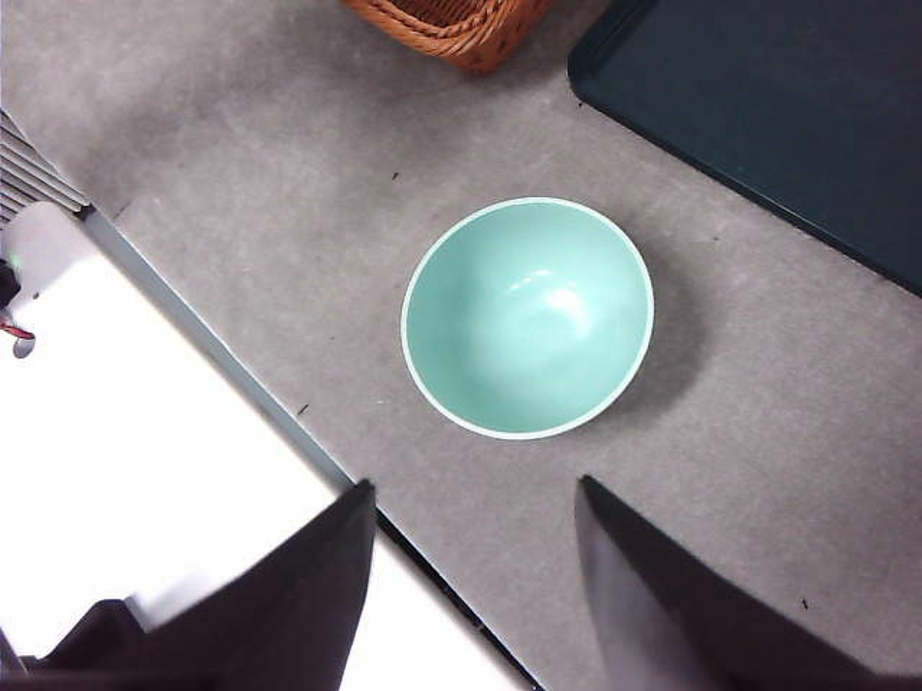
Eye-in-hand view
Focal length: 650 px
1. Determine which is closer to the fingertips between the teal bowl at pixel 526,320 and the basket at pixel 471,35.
the teal bowl
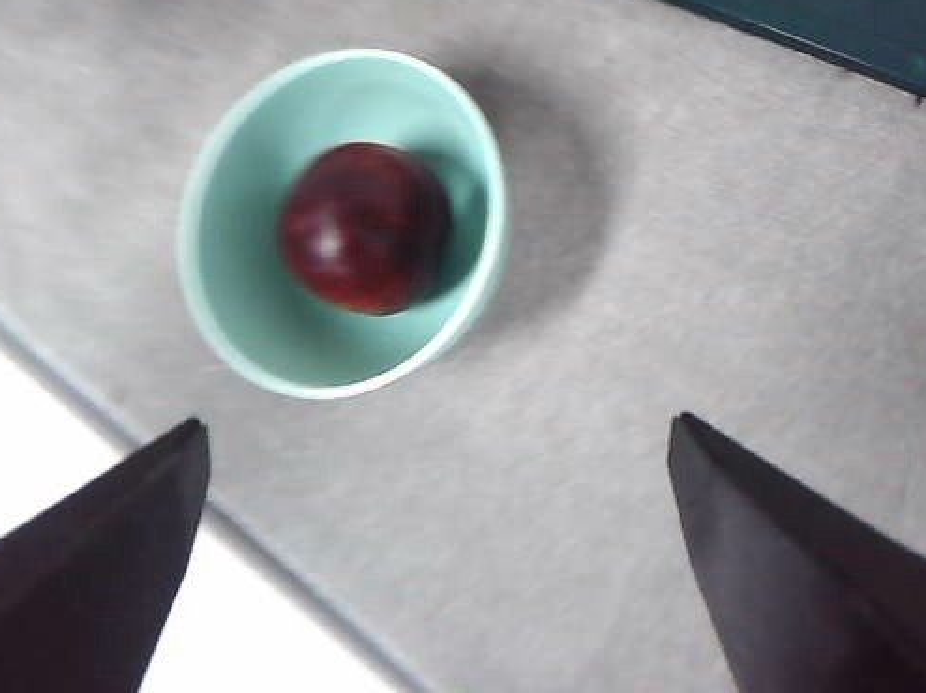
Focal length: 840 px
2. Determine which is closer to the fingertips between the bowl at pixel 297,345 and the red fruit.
the red fruit
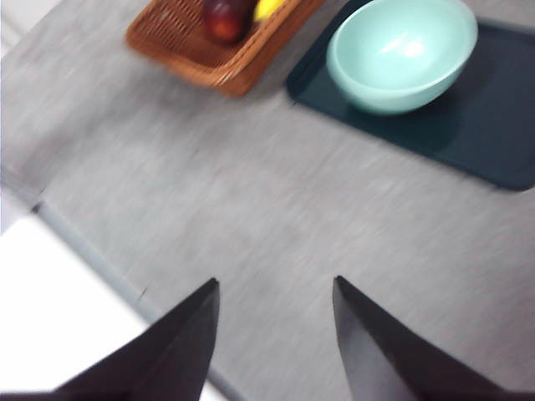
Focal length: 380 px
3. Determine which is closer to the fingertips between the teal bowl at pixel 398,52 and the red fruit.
the teal bowl
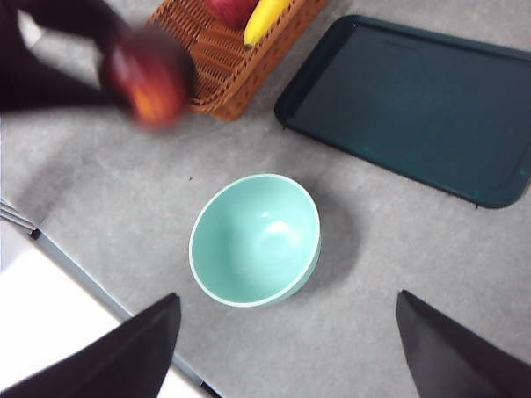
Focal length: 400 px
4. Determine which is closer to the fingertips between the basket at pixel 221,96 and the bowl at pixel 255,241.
the bowl
